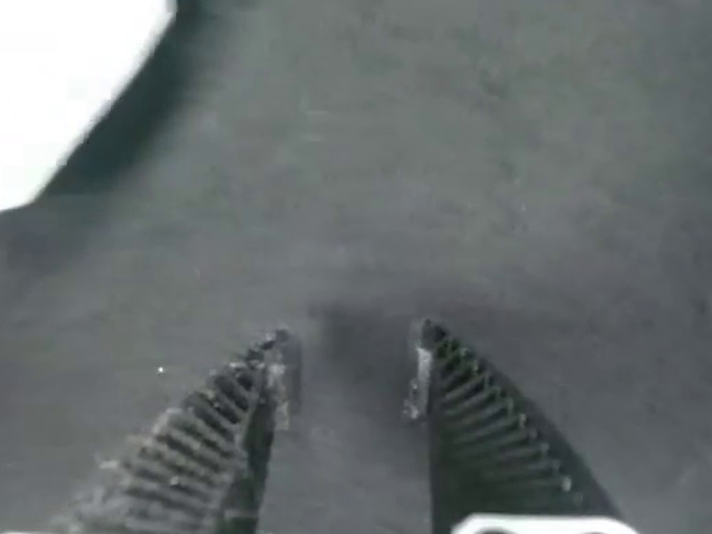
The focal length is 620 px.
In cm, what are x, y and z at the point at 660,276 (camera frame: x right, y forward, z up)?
(6.5, 13.5, -0.2)

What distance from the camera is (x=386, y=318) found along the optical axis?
13.6 centimetres

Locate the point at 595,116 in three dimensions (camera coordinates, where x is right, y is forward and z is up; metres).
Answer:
(0.047, 0.123, 0.030)

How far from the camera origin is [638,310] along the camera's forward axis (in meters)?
0.138

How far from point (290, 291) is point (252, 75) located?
45mm

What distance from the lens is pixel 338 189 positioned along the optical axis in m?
0.126

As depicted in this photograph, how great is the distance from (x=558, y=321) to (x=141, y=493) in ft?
0.305

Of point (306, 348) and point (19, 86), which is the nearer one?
point (19, 86)

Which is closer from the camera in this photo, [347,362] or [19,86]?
[19,86]

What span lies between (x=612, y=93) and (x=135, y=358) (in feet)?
0.373

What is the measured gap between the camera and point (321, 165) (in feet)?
0.409

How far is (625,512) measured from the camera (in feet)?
0.509

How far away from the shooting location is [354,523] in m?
0.153

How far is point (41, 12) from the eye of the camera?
109 millimetres

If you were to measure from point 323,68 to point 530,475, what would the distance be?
80 mm

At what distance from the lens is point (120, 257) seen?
13.0cm

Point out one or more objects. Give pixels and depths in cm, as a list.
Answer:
- table (529, 152): 12.5 cm
